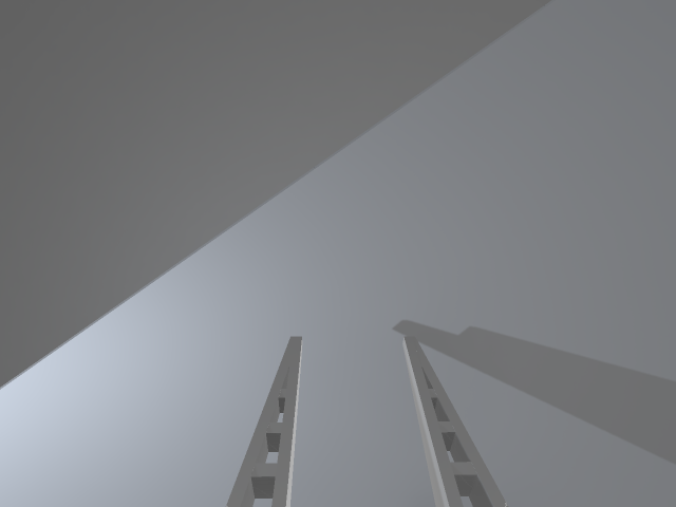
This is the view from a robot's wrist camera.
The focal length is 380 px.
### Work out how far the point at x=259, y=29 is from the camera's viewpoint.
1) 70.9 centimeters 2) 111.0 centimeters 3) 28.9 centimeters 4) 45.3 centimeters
2)

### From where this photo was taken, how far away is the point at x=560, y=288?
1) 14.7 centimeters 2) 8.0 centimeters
1)

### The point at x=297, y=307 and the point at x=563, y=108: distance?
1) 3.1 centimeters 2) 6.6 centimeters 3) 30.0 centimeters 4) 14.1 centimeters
4)

